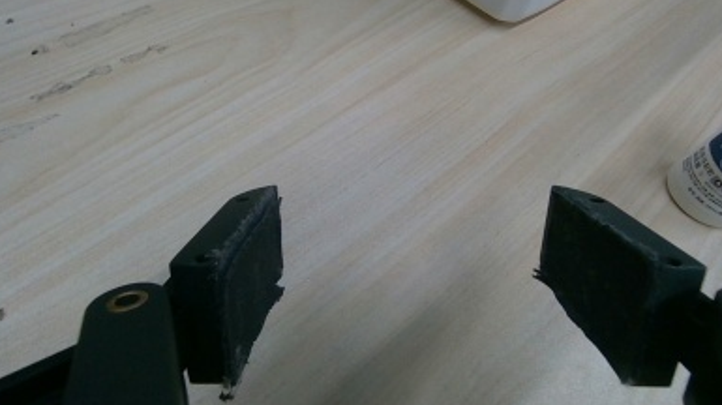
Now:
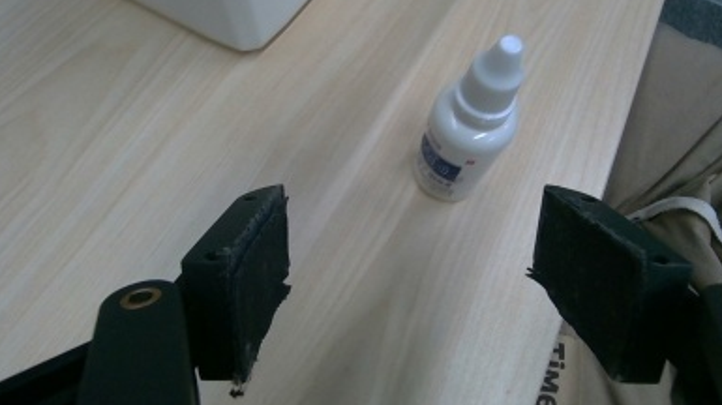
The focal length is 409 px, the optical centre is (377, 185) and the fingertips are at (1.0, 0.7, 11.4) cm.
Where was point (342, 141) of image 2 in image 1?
[587, 129]
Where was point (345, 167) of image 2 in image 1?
[590, 154]
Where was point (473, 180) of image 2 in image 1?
out of view
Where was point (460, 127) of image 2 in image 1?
out of view
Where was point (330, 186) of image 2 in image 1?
[572, 167]
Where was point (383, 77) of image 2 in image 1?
[632, 87]
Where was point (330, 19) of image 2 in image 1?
[582, 22]
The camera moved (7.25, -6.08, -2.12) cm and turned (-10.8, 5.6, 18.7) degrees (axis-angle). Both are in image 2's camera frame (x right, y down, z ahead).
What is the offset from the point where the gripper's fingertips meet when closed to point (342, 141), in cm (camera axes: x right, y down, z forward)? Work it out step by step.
Same point in image 1: (587, 129)
Lens distortion: small
Without the rotation = (587, 129) rotated by (10.8, -5.6, -18.7) degrees = (508, -8)
Disparity in x = 508 − 342 = 166 px
Pixels from centre = 508 − 377 = 131 px
Depth = (focal length × move right − pixels from centre × move ahead) ÷ disparity = (409 × 7.25 − 131 × (-2.12)) ÷ 166 = (2965.25 − (-277.72)) ÷ 166 = 3242.97 ÷ 166 = 19.5 cm
Right of the camera = (x − centre x) × depth ÷ focal length = (342 − 377) × 19.5 ÷ 409 = -1.7 cm
Down from the camera = (y − centre y) × depth ÷ focal length = (141 − 185) × 19.5 ÷ 409 = -2.1 cm
Offset = (right, down, depth) − fingertips = (-1.7, -2.1, 19.5) − (1.0, 0.7, 11.4) = (-2.7, -2.8, 8.1) cm
Between the fingers? no
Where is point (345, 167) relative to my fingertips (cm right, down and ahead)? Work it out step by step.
Same point in image 1: (590, 154)
Lens distortion: small
Without the rotation = (590, 154) rotated by (10.8, -5.6, -18.7) degrees = (517, 17)
Disparity in x = 517 − 345 = 172 px
Pixels from centre = 517 − 377 = 140 px
Depth = (focal length × move right − pixels from centre × move ahead) ÷ disparity = (409 × 7.25 − 140 × (-2.12)) ÷ 172 = (2965.25 − (-296.8)) ÷ 172 = 3262.05 ÷ 172 = 19.0 cm
Right of the camera = (x − centre x) × depth ÷ focal length = (345 − 377) × 19.0 ÷ 409 = -1.5 cm
Down from the camera = (y − centre y) × depth ÷ focal length = (167 − 185) × 19.0 ÷ 409 = -0.8 cm
Offset = (right, down, depth) − fingertips = (-1.5, -0.8, 19.0) − (1.0, 0.7, 11.4) = (-2.5, -1.5, 7.6) cm
Between the fingers? no
